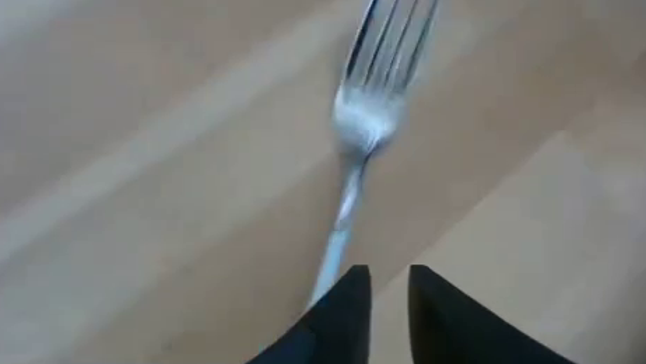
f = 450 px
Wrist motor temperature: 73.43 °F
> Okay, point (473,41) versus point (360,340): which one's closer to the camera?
point (360,340)
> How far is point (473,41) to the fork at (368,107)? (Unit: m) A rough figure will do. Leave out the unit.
0.06
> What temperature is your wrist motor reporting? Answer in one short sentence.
My wrist motor is reporting 73.43 °F.
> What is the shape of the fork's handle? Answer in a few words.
Long and thin
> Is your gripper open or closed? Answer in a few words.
Open, with a narrow gap
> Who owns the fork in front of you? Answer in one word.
Unknown
